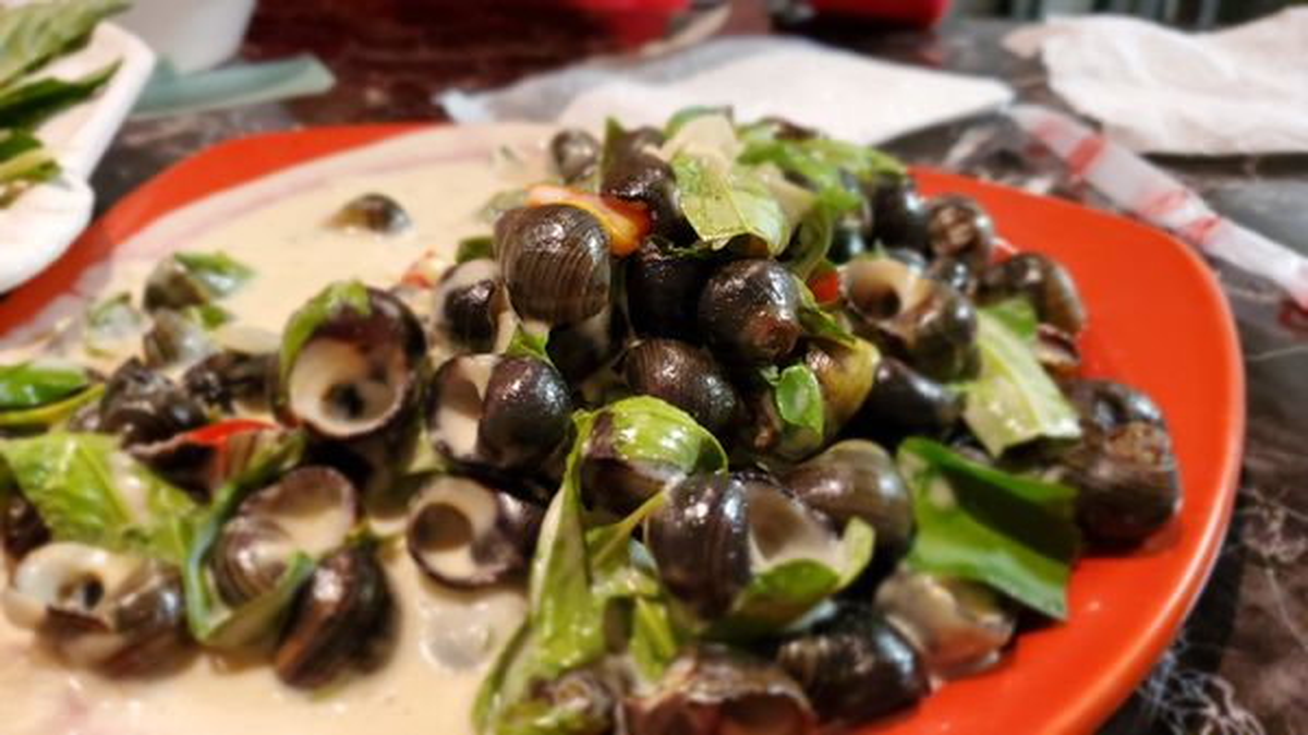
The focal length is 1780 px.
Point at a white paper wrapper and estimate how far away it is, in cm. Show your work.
Pixel: (744, 90)
Edge pixels: (439, 99), (1010, 90)
Size in the image = √((1010 - 439)² + (99 - 90)²) = 571 px
Physical size ≈ 20.7 cm
Distance from the camera = focal length × physical size / size in the image = 1780 × 20.7 / 571 = 64.5 cm
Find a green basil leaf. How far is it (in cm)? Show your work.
Pixel: (565, 576)
Edge pixels: (561, 670), (578, 415)
Size in the image = √((578 - 561)² + (670 - 415)²) = 256 px
Physical size ≈ 4.6 cm
Distance from the camera = focal length × physical size / size in the image = 1780 × 4.6 / 256 = 32.0 cm
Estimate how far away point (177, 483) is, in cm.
36.2
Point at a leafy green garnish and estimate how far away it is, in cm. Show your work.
Pixel: (203, 539)
Edge pixels: (219, 646), (269, 441)
Size in the image = √((269 - 219)² + (646 - 441)²) = 211 px
Physical size ≈ 4.0 cm
Distance from the camera = focal length × physical size / size in the image = 1780 × 4.0 / 211 = 33.7 cm
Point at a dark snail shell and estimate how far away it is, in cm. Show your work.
Pixel: (729, 535)
Edge pixels: (652, 555), (814, 513)
Size in the image = √((814 - 652)² + (555 - 513)²) = 167 px
Physical size ≈ 2.8 cm
Distance from the camera = focal length × physical size / size in the image = 1780 × 2.8 / 167 = 29.8 cm
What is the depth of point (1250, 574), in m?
0.388
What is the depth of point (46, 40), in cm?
52.8
